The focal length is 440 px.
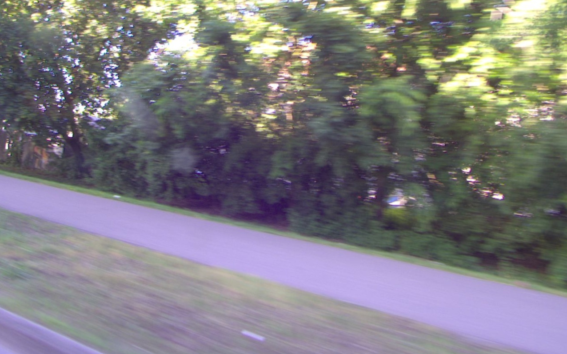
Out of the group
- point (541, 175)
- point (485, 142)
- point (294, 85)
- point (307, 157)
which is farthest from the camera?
point (307, 157)

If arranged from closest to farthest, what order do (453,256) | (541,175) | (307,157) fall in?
(541,175)
(453,256)
(307,157)

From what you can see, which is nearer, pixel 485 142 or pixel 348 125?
pixel 348 125

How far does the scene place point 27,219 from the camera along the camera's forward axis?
6.88 meters

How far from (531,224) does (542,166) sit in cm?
125

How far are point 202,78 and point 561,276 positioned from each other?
8.38m

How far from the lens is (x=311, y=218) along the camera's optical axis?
12629 mm

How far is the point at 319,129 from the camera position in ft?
29.1

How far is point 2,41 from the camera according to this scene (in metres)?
13.4

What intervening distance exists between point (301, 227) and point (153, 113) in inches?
204

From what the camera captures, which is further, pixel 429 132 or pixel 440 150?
pixel 429 132

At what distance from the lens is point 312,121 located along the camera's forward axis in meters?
9.74

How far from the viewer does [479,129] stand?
9985mm

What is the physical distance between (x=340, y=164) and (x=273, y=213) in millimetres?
6389

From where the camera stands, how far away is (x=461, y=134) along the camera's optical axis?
10692mm

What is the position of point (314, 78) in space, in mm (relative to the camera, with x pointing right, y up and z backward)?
(705, 2212, -10335)

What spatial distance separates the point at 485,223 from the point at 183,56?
8.32 m

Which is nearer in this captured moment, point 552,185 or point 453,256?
point 552,185

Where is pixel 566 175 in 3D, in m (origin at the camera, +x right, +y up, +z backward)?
(5.67, 0.04, -9.55)

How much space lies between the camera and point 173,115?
1110 cm

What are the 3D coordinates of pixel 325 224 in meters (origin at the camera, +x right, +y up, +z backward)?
(1.20, -1.36, -13.30)

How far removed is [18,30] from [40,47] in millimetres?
798

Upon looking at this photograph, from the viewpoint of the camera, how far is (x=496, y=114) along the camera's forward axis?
9993 millimetres
